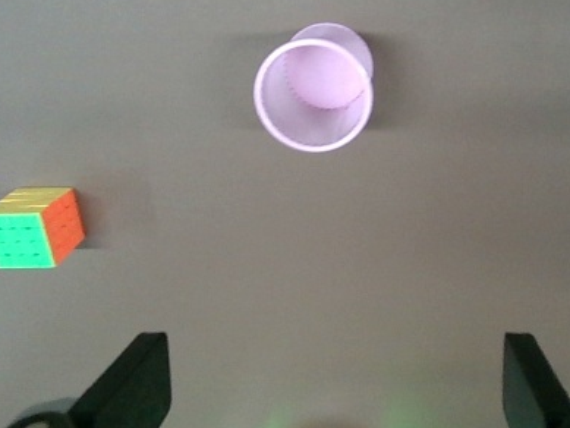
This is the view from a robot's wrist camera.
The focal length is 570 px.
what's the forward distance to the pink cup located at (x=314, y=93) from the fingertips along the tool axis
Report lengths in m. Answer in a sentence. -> For the fingertips to be even with the pink cup located at (x=314, y=93), the arm must advance 0.37 m.
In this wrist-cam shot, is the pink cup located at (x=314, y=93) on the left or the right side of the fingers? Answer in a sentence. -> To reach the pink cup located at (x=314, y=93), the hand has to go left.
